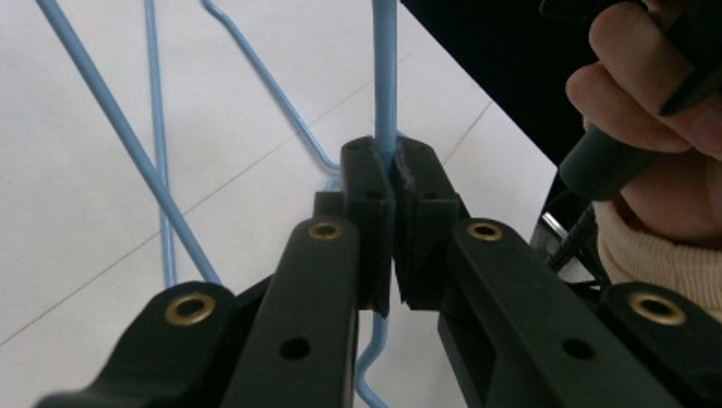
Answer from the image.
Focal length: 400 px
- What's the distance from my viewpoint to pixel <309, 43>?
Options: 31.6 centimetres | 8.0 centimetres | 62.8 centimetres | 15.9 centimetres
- 31.6 centimetres
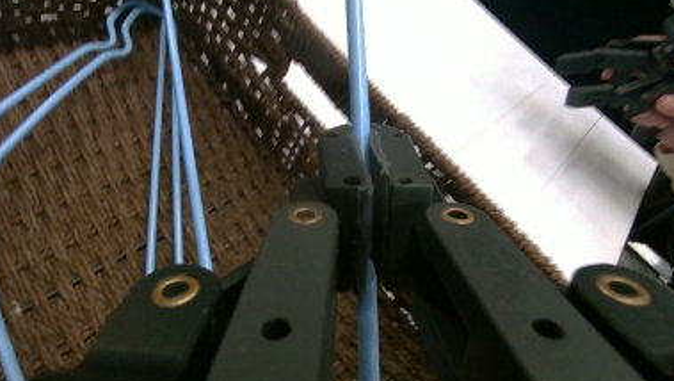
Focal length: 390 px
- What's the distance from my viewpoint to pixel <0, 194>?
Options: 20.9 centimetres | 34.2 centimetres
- 20.9 centimetres
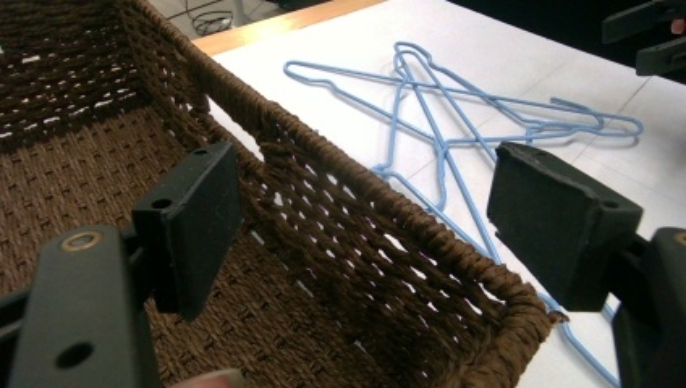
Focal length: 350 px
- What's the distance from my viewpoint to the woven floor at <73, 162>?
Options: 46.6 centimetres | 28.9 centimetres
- 28.9 centimetres
